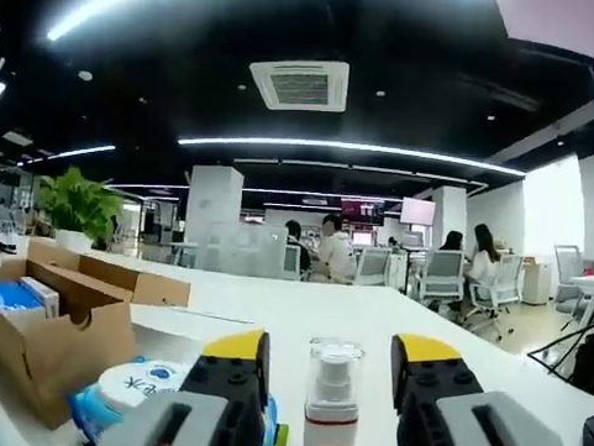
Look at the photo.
Which is nearest the camera out of point [179, 325] and point [179, 59]? -> Point [179, 325].
How far away does point [192, 33] sit from the point where this was shot? -> Approximately 1.83 m.
Distance of point [436, 89] from the lens? -> Approximately 2.33 m.
